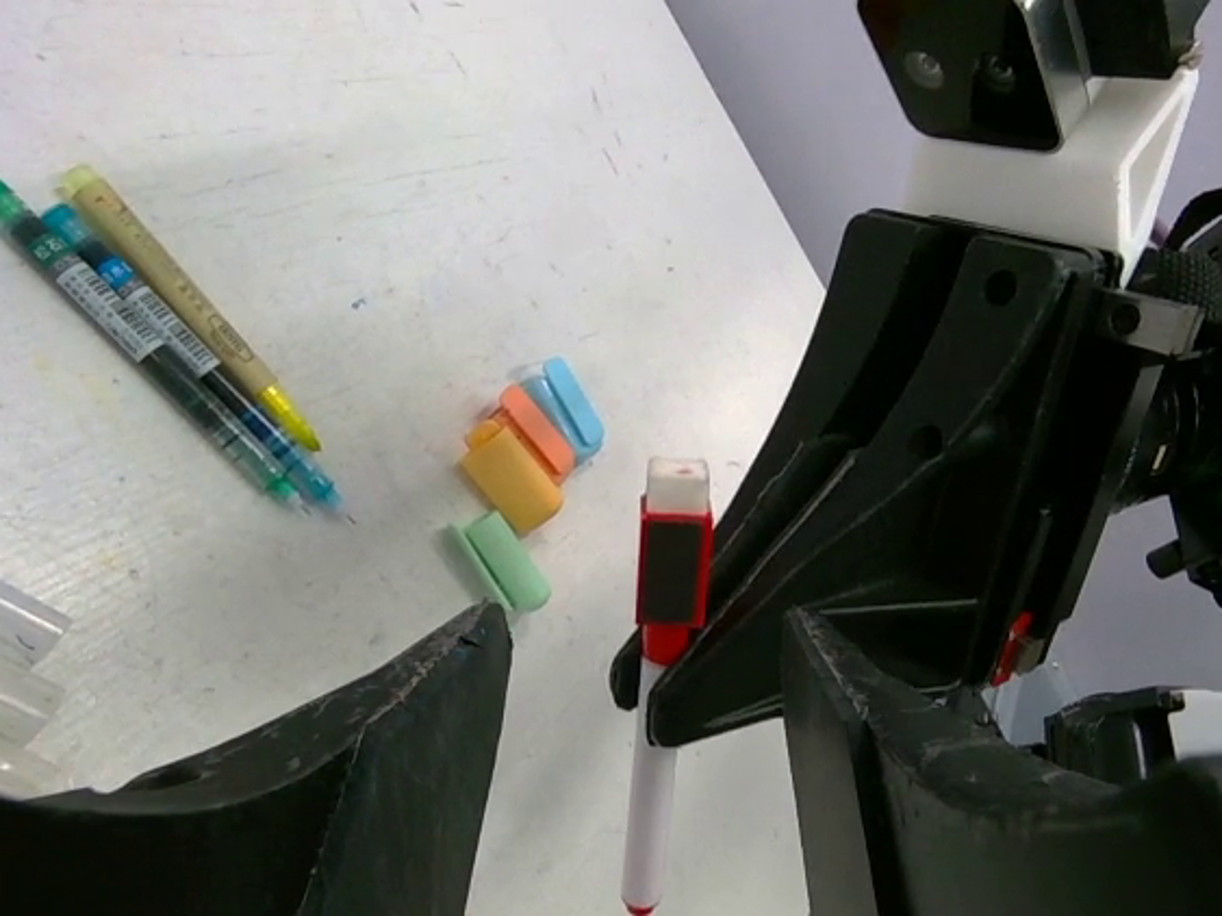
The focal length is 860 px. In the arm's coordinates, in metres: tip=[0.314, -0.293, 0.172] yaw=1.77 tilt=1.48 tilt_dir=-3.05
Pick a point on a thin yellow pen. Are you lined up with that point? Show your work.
Thin yellow pen: at (87, 189)
Going straight down, the gripper lands at: (245, 779)
Error right in the picture ≈ -0.096 m
Error up in the picture ≈ 0.152 m
Picture right, in the arm's axes = (cos(yaw), sin(yaw)) = (cos(1.77), sin(1.77)) = (-0.198, 0.980)
Picture up, in the arm's axes = (-sin(yaw), cos(yaw)) = (-0.980, -0.198)
Move = error right × picture right + error up × picture up = -0.096 × (-0.198, 0.980) + 0.152 × (-0.980, -0.198) = (-0.130, -0.124) m
Goal = tip + move = (0.314, -0.293) + (-0.130, -0.124) = (0.184, -0.417) m
Distance to move = √((-0.130)² + (-0.124)²) = 0.180 m
Lined up (within 0.02 m)? 0.180 ≥ 0.02, so no
